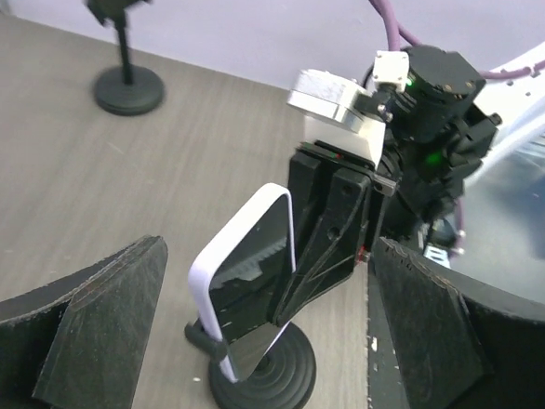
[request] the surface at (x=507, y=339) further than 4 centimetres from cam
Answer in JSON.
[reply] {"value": true}
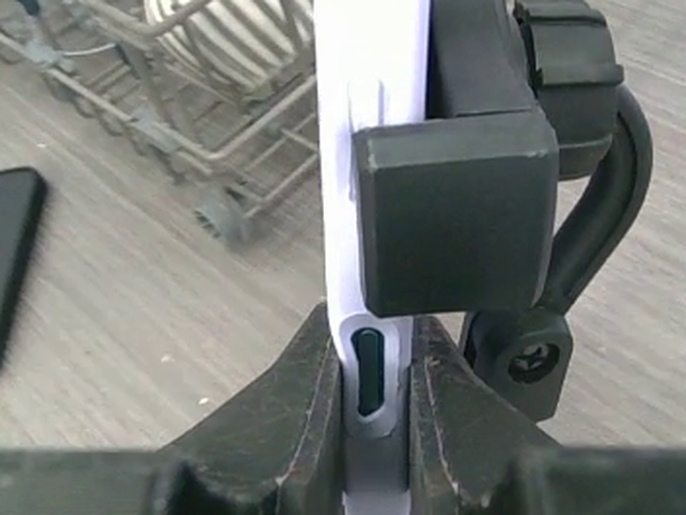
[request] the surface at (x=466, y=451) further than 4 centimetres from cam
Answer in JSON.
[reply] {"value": true}
